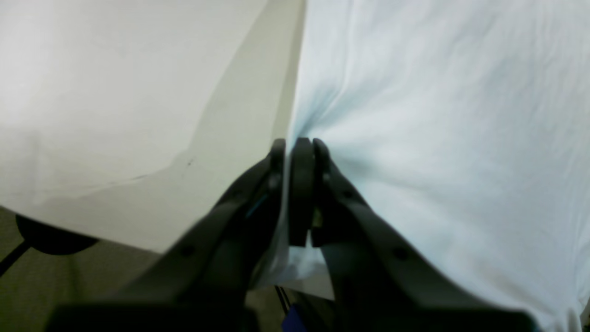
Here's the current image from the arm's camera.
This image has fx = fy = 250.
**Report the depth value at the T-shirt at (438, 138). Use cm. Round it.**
17 centimeters

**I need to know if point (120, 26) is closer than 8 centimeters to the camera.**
no

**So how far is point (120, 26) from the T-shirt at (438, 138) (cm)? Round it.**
20 centimeters

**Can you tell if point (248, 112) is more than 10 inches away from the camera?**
no

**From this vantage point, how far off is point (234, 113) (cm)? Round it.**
16 centimeters

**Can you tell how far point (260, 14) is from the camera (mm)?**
148 millimeters

